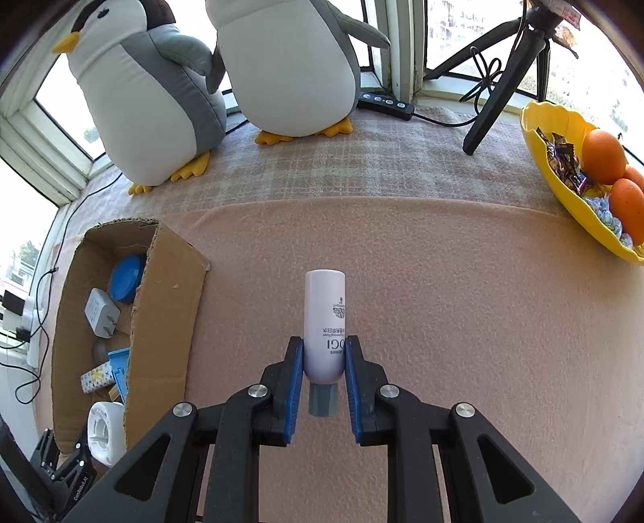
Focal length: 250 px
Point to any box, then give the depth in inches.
(161, 322), 5.4 inches
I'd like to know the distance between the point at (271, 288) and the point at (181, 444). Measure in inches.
5.3
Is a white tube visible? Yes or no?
Yes
